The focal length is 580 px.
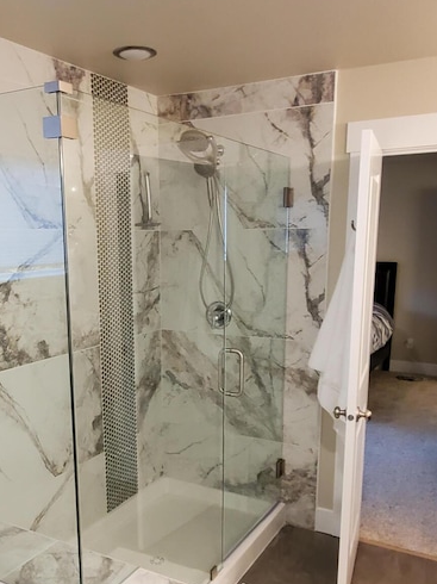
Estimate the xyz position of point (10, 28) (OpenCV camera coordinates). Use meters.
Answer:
(-0.78, -0.98, 2.21)

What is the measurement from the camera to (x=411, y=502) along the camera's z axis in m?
3.58

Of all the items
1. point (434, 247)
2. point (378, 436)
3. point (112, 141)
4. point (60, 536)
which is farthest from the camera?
point (434, 247)

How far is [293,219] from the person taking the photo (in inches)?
123

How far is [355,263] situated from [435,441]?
2.93m

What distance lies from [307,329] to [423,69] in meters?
1.30

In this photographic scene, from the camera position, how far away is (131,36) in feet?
7.70

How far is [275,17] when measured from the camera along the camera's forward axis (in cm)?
220

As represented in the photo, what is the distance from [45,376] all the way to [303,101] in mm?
1836

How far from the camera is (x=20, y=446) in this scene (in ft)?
7.69

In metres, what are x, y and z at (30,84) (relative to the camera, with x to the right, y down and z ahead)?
(-0.79, -0.86, 2.46)

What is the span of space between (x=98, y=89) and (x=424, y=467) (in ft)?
10.8

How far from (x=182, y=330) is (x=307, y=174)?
1.05 metres

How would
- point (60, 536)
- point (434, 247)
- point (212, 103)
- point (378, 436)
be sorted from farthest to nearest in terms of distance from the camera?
1. point (434, 247)
2. point (378, 436)
3. point (212, 103)
4. point (60, 536)

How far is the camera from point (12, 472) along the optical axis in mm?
2312

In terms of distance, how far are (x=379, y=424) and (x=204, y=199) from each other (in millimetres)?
3014

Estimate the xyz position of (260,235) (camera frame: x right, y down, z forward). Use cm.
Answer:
(21, -29, 312)

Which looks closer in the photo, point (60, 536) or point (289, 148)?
point (60, 536)

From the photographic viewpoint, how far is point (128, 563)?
206cm

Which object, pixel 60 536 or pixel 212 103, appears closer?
pixel 60 536

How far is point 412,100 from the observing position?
2.81m

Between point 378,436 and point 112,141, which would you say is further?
point 378,436

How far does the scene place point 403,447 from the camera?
455 centimetres
